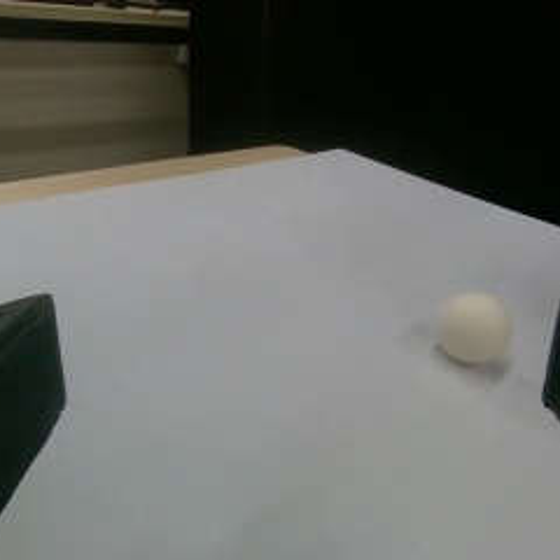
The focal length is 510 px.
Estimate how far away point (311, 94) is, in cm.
125.2
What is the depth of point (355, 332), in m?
0.306
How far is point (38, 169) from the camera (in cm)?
158.4
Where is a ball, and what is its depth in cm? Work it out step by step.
Pixel: (472, 325)
Edges: (473, 292), (473, 365)
Size in the image = 365 − 292 = 73 px
Actual size ≈ 4.0 cm
Depth = focal length × actual size / size in the image = 510 × 4.0 / 73 = 27.9 cm
